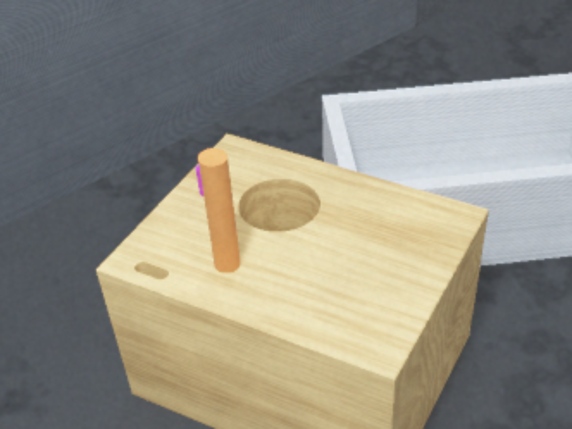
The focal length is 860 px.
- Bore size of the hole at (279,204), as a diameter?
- 34 mm.
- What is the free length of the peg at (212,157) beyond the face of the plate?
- 51 mm.
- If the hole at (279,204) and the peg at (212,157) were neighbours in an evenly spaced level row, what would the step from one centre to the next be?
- 40 mm.
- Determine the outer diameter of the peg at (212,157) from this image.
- 10 mm.
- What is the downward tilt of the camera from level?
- 40 degrees.
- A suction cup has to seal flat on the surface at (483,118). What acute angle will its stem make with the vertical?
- 90 degrees.
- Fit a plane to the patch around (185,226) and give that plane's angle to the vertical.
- 90 degrees.
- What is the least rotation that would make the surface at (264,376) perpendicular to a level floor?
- 0 degrees.
